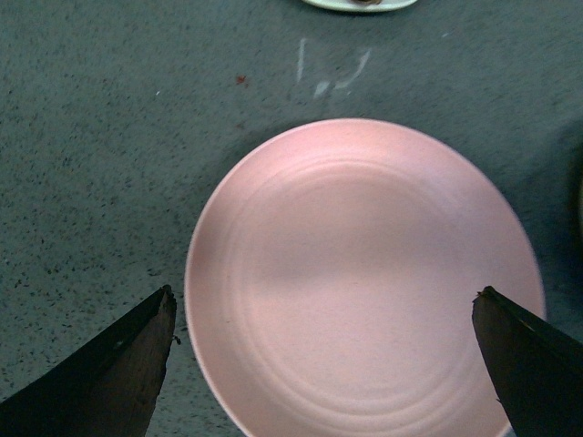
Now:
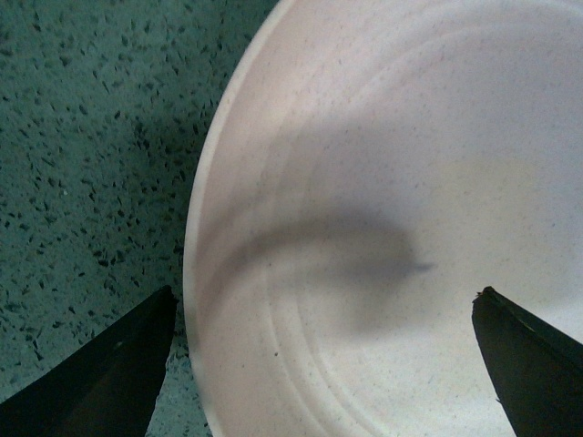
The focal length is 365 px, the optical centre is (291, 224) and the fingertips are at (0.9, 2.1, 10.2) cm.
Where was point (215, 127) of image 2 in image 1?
[207, 204]
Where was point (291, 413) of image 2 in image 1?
[233, 355]
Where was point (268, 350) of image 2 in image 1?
[223, 319]
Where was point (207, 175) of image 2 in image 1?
[201, 228]
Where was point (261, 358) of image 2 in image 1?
[220, 322]
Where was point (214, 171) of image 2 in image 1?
[203, 226]
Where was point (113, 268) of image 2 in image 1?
[155, 277]
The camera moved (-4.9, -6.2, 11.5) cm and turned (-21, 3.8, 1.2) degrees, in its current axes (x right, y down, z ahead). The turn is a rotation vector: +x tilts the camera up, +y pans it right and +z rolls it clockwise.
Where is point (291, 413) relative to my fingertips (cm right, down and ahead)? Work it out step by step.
Match in image 1: (233, 355)
Lens distortion: small
With the camera's turn undone = (233, 355) rotated by (21, -3.8, -1.2) degrees = (213, 218)
Parallax in y = 218 − 413 = -195 px
Pixels from centre = 218 − 224 = -6 px
Depth = (focal length × move down − pixels from centre × move ahead) ÷ parallax = (365 × (-6.2) − (-6) × 11.5) ÷ (-195) = (-2263 − (-69)) ÷ (-195) = -2194 ÷ (-195) = 11.3 cm
Right of the camera = (x − centre x) × depth ÷ focal length = (291 − 291) × 11.3 ÷ 365 = 0.0 cm
Down from the camera = (y − centre y) × depth ÷ focal length = (413 − 224) × 11.3 ÷ 365 = 5.9 cm
Offset = (right, down, depth) − fingertips = (0.0, 5.9, 11.3) − (0.9, 2.1, 10.2) = (-0.9, 3.8, 1.1) cm
Between the fingers? no
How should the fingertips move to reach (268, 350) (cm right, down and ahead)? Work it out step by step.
Match in image 1: (223, 319)
Lens distortion: small
With the camera's turn undone = (223, 319) rotated by (21, -3.8, -1.2) degrees = (200, 185)
Parallax in y = 185 − 350 = -165 px
Pixels from centre = 185 − 224 = -39 px
Depth = (focal length × move down − pixels from centre × move ahead) ÷ parallax = (365 × (-6.2) − (-39) × 11.5) ÷ (-165) = (-2263 − (-448.5)) ÷ (-165) = -1814.5 ÷ (-165) = 11.0 cm
Right of the camera = (x − centre x) × depth ÷ focal length = (268 − 291) × 11.0 ÷ 365 = -0.7 cm
Down from the camera = (y − centre y) × depth ÷ focal length = (350 − 224) × 11.0 ÷ 365 = 3.8 cm
Offset = (right, down, depth) − fingertips = (-0.7, 3.8, 11.0) − (0.9, 2.1, 10.2) = (-1.6, 1.7, 0.8) cm
Between the fingers? no
